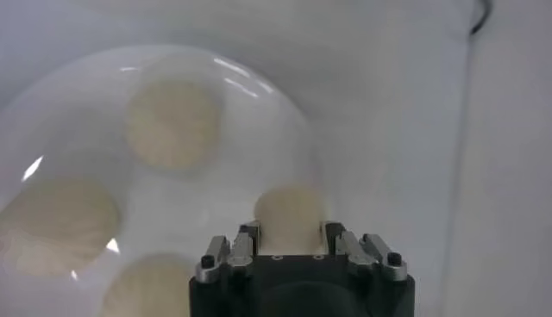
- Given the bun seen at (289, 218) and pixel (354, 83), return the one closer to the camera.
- The bun seen at (289, 218) sits closer.
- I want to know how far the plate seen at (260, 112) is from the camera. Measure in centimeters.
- Approximately 29.3cm.
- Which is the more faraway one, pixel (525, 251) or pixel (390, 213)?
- Probably pixel (525, 251).
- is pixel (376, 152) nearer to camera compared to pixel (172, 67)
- no
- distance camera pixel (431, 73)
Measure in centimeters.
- 36.8cm.
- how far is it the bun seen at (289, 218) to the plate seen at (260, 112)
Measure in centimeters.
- Close to 12.0cm.
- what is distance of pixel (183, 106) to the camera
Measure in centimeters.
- I'd estimate 27.5cm.
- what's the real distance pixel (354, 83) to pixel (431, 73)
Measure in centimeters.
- Around 11.6cm.
